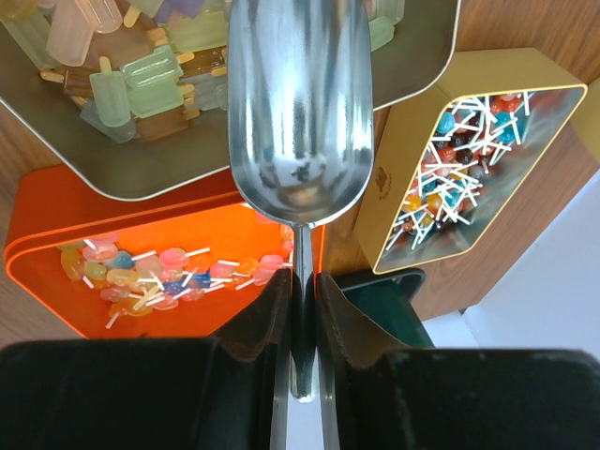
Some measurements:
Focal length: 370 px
[request] Relative to the camera, is the point at <542, 102> farther off than the point at <431, 41>?
[reply] Yes.
[request] The point at <328, 314> nearer to the lens than the point at <201, 172>?
[reply] Yes.
[request] the depth at the point at <532, 329>? I need it in millimetres. Leave out the unit.
[reply] 604
[request] What's the distance to the point at <477, 173> from the camera position? I need it in millimetres. Leave out the unit.
[reply] 323
[request] So how far away from us is the point at <113, 197> in this picture? I need it in millimetres. Leave out the unit.
[reply] 177
